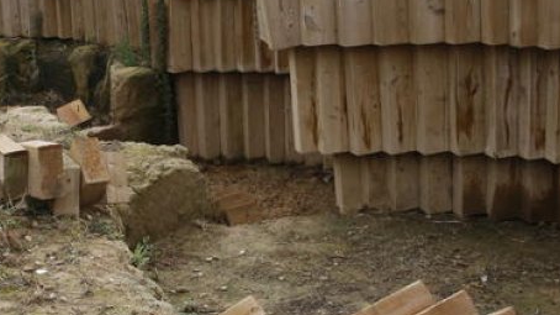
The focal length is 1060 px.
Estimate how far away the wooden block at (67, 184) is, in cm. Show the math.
Opposite edges: (66, 152), (65, 216)
Actual size: about 35.9 cm
Apparent size = sqrt((66 - 65)^2 + (216 - 152)^2) = 64 px
Distance from the camera = focal length * actual size / apparent size = 1060 * 35.9 / 64 = 594.6 cm
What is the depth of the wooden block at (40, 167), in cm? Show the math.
Opposite edges: (42, 140), (46, 201)
Actual size: about 34.0 cm
Apparent size = sqrt((46 - 42)^2 + (201 - 140)^2) = 61 px
Distance from the camera = focal length * actual size / apparent size = 1060 * 34.0 / 61 = 590.8 cm
